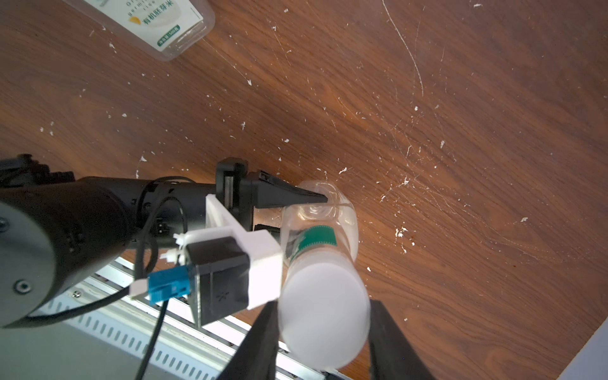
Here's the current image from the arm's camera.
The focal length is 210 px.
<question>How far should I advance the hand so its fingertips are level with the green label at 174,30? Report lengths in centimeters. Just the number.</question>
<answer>20.5</answer>
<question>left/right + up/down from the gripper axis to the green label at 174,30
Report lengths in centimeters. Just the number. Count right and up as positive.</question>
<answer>-14.9, 12.9</answer>
